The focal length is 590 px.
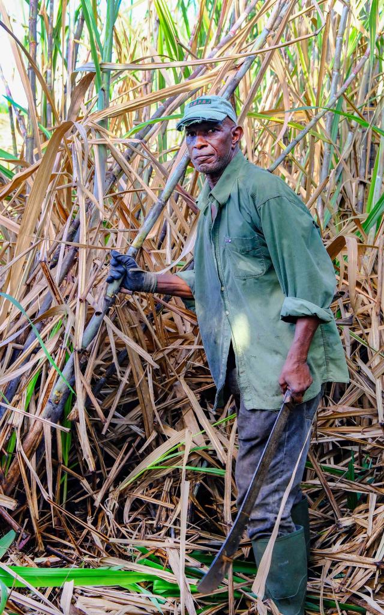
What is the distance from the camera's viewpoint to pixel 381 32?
2.54 metres

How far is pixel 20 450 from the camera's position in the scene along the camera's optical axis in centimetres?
171

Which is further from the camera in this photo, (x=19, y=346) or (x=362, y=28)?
(x=362, y=28)

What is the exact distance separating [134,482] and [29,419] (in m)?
0.45

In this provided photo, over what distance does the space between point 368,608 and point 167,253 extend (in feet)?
3.99

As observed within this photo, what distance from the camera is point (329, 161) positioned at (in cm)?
240

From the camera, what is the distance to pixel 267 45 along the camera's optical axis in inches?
96.0

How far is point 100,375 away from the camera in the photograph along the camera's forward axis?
2150 mm

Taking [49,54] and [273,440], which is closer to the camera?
[273,440]

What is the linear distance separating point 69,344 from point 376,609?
1134 mm

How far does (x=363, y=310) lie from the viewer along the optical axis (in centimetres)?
219

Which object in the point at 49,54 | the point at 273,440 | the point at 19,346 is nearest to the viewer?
the point at 273,440

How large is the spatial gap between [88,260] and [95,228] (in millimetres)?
98

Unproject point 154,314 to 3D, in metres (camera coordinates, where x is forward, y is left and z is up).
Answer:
(2.06, 0.13, -0.02)

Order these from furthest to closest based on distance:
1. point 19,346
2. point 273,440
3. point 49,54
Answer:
point 49,54
point 19,346
point 273,440

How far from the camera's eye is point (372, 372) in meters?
2.11

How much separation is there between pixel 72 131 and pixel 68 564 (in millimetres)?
1346

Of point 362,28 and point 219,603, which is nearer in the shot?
point 219,603

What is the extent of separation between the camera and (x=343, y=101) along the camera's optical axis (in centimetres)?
259

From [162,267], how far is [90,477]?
0.74 metres

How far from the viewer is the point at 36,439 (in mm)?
1742

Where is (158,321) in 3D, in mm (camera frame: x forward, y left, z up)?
(2072, 116, -49)

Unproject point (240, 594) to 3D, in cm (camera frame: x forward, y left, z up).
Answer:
(167, -14, -80)
